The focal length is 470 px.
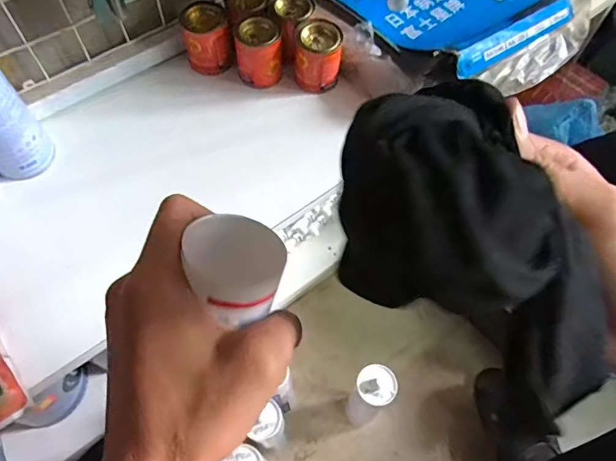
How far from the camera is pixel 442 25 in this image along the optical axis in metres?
0.576

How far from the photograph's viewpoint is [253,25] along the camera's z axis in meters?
0.551

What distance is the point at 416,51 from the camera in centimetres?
54.0

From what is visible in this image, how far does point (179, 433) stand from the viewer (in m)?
0.193

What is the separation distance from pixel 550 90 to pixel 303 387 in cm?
66.8

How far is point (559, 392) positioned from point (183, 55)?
553 millimetres

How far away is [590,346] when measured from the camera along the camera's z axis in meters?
0.191

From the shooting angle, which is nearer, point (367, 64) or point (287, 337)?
point (287, 337)

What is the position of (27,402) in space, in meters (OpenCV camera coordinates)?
(-0.241, 0.148, 0.401)

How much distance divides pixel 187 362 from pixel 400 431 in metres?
0.615

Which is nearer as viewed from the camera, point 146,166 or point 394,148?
point 394,148

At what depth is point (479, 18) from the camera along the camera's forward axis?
59.0cm

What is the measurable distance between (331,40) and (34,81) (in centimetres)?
35.1

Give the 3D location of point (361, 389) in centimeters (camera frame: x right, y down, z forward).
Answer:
(6.5, 19.3, 56.5)

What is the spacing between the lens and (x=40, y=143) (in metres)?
0.499

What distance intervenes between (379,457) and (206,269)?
62.1 cm

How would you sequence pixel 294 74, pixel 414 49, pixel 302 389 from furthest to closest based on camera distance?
1. pixel 302 389
2. pixel 294 74
3. pixel 414 49

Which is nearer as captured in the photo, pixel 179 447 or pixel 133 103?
pixel 179 447

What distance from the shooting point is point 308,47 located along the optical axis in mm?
542

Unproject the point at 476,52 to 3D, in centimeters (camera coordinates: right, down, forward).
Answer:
(18.8, -19.8, 52.0)

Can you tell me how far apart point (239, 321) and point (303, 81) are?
0.435m

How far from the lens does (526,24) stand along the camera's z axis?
0.556 metres

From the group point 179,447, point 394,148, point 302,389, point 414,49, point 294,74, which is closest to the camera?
point 394,148
